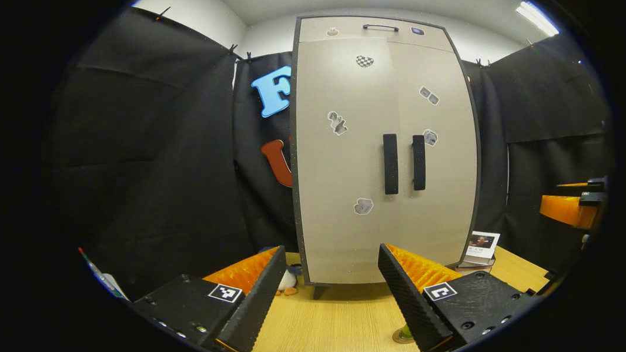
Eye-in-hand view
Operator: nearer the camera? the surface at <397, 141> or the surface at <192, 234>
Robot: surface at <397, 141>
Operator: What distance separates the cabinet at <382, 151> from the camera, in centimetres? Roughly is fine.
Robot: 41
Operator: how much further is the surface at <281, 167> than the surface at <407, 113> from the cam
[centimetres] Roughly is fine.
Robot: 67
Operator: Is the surface at <447, 134> nearer to the point the photo was taken from than the surface at <214, 185>?
Robot: Yes.
